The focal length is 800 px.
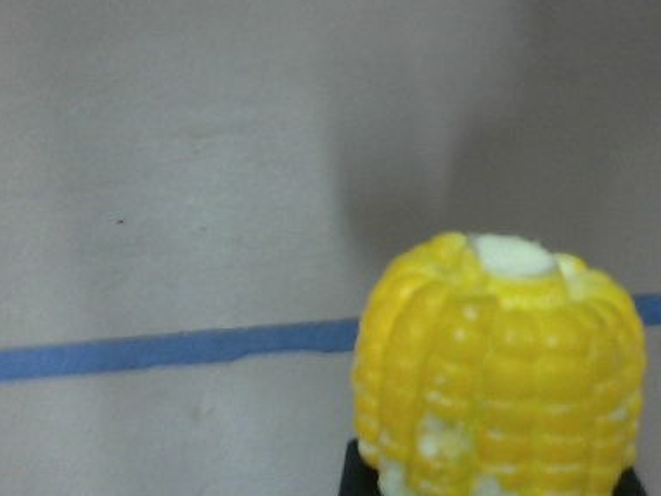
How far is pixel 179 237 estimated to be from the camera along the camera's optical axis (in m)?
0.24

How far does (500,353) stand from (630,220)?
0.387 feet

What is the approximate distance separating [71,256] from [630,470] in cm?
16.7

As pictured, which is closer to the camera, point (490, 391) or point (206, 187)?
point (490, 391)

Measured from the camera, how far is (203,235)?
0.24 meters

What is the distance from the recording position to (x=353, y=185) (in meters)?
0.23

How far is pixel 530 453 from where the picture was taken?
129mm

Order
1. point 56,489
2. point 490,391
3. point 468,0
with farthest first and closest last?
point 56,489 → point 468,0 → point 490,391

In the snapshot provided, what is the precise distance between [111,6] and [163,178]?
4.9 centimetres

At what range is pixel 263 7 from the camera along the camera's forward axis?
0.719 feet

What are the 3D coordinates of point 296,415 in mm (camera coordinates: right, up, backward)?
(-10, -51, -249)

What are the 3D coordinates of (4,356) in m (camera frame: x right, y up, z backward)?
(-0.095, -0.032, -0.250)

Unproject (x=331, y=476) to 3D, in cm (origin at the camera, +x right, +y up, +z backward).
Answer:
(0.1, -7.0, -25.3)

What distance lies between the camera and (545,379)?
4.99 inches

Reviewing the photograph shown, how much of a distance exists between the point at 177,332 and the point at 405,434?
4.86 inches

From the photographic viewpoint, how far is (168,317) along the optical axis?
9.60 inches

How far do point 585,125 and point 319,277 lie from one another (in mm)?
89

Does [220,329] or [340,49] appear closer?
[340,49]

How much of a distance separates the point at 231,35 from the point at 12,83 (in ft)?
0.20

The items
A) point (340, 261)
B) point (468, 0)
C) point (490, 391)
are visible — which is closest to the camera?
point (490, 391)

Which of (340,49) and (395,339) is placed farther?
(340,49)

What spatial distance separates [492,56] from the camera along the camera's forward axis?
0.22 metres

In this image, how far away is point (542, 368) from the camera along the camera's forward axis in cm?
12.7
